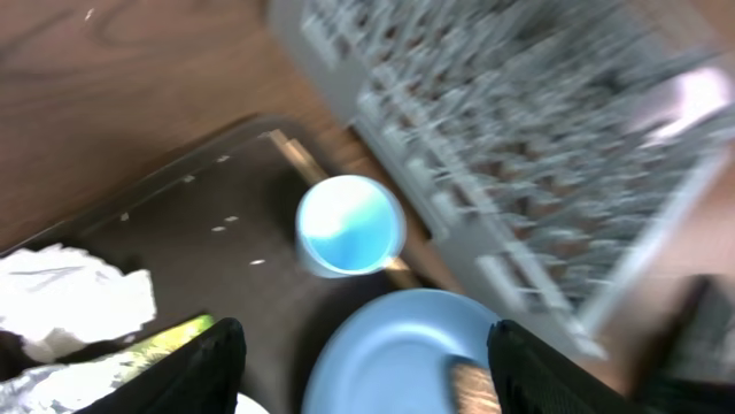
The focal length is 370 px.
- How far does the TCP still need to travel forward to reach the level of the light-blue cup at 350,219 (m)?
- Approximately 0.225m.
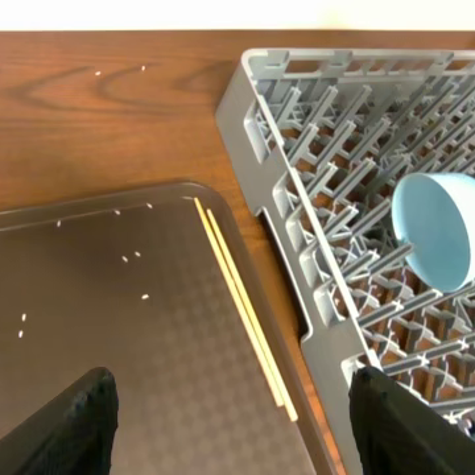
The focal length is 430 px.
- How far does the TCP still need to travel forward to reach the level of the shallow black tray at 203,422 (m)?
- Approximately 0.207m.
